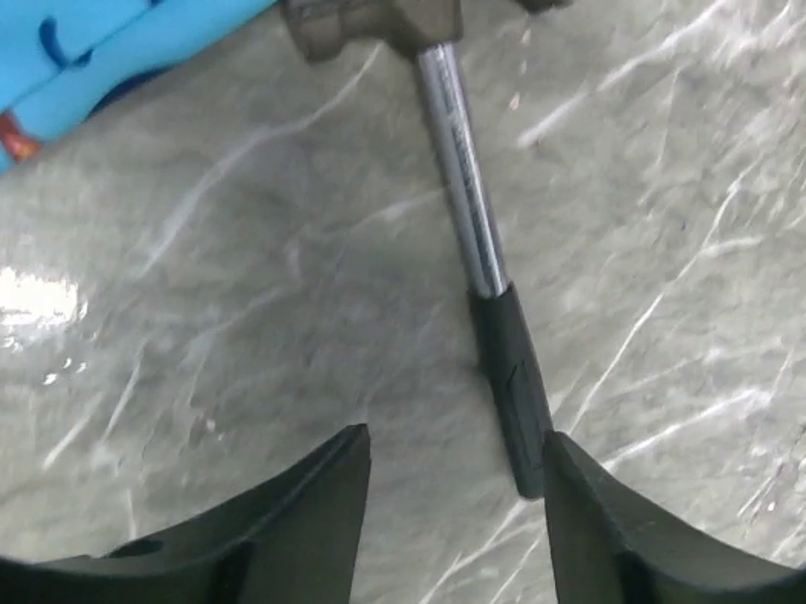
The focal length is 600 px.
(1) Nearer to camera: the blue patterned cloth, or the silver shaft?
Solution: The blue patterned cloth
(2) Actual length of the silver shaft, please. Roughly is fine.
Solution: 65 mm
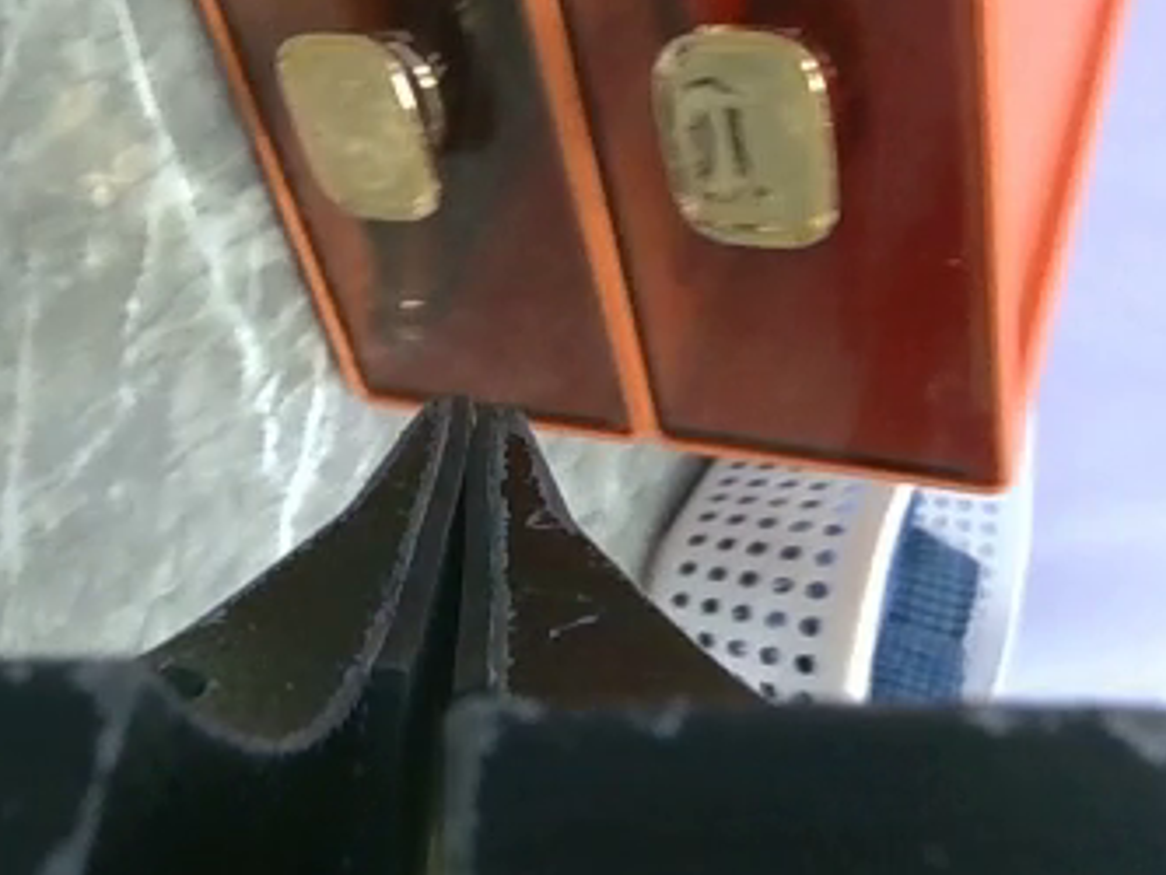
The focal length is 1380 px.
(3) Nearer to camera: the gold latch located at column 740, row 96, or the blue patterned cloth?
Solution: The gold latch
